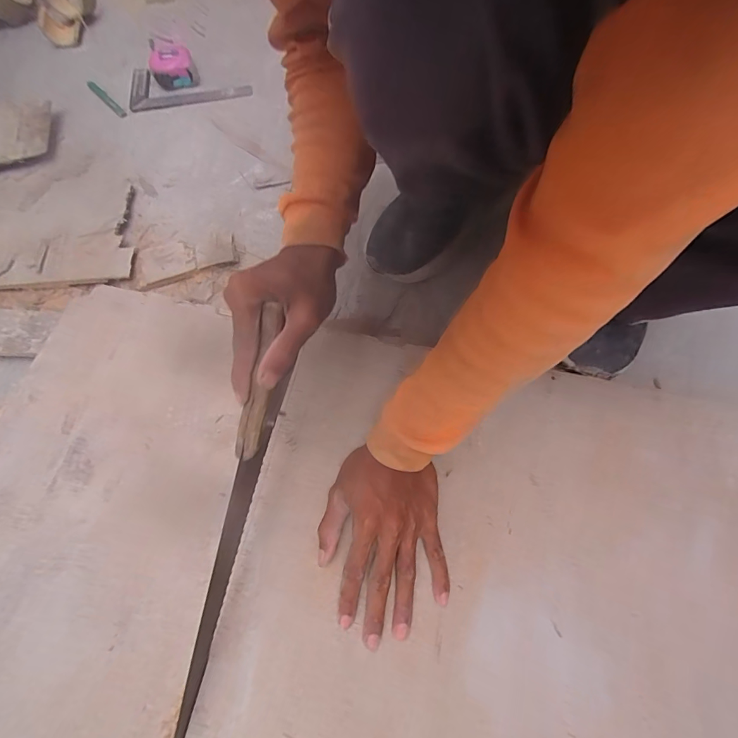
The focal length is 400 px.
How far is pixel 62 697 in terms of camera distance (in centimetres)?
32.5

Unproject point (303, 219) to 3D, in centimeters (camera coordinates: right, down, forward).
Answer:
(-5.7, -12.9, 34.3)

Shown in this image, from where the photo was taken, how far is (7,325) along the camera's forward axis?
20.48 inches

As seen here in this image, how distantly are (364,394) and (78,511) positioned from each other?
305mm

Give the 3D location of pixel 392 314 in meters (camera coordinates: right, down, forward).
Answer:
(0.031, -0.073, 0.525)

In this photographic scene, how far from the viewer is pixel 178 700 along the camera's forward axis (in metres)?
0.325

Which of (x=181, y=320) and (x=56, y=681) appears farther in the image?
(x=181, y=320)

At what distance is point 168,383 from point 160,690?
0.928 ft

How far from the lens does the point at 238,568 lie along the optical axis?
36.7 centimetres

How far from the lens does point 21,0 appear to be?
0.796 meters

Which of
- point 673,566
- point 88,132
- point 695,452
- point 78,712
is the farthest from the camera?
point 88,132

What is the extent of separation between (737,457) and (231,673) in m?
0.531

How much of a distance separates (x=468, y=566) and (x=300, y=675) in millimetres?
173

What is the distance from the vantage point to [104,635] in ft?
1.126

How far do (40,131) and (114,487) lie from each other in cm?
64.5

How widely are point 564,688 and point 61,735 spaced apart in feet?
1.351

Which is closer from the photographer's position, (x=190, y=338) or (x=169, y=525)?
(x=169, y=525)

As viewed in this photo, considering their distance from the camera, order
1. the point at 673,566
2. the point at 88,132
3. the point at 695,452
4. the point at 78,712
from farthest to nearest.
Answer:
the point at 88,132
the point at 695,452
the point at 673,566
the point at 78,712

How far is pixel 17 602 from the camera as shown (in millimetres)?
356

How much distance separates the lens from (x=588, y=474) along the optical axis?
41.0 centimetres

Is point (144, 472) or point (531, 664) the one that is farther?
point (144, 472)

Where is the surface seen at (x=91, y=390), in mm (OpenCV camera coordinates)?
(-305, 24, 436)

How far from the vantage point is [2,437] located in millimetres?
412
